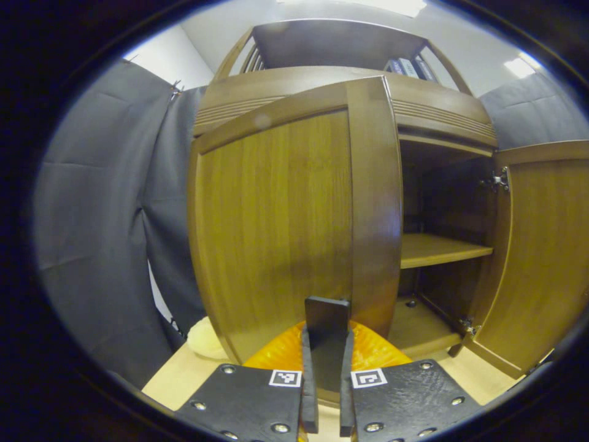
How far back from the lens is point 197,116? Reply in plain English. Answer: The distance between the lens and point 197,116 is 27.4 centimeters.
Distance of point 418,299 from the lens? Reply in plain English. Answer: The estimated depth of point 418,299 from the camera is 53.7 centimeters.
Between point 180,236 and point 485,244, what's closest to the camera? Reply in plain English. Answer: From the camera's viewpoint, the closer of point 180,236 and point 485,244 is point 485,244.
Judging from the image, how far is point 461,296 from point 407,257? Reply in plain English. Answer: The actual distance between point 461,296 and point 407,257 is close to 28.7 centimeters.
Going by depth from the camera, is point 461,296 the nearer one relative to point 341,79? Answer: No.
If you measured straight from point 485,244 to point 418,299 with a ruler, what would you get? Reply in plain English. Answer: Point 418,299 lies at a distance from point 485,244 of about 37.1 centimeters.
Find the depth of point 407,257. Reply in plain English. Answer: The camera sees point 407,257 at a depth of 28.9 centimeters.
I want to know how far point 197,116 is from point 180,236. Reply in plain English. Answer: Measured point to point, point 197,116 and point 180,236 are 78.9 centimeters apart.
